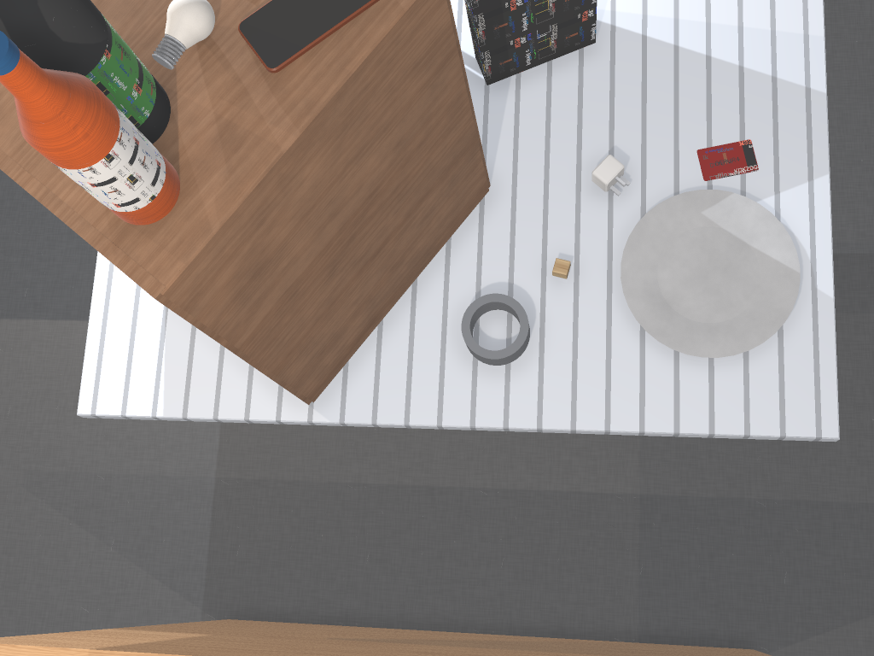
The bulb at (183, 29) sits 3.6 feet from the camera.
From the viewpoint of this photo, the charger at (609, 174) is 5.5 feet away.
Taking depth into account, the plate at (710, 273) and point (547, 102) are 1.3 feet apart.
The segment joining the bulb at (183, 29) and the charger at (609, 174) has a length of 2.6 feet.
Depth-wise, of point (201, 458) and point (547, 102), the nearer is point (547, 102).
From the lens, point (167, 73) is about 3.7 feet away.
